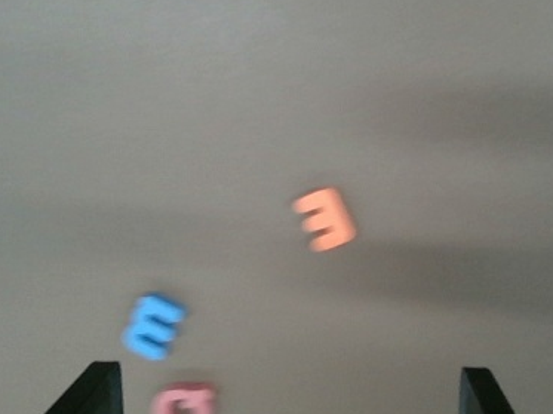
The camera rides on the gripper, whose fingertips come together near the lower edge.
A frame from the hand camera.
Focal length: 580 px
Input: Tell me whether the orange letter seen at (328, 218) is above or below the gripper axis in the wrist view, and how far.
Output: Up by 27 mm
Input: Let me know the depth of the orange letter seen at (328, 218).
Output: 309 mm
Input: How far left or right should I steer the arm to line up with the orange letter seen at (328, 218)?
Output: Right by 10 mm
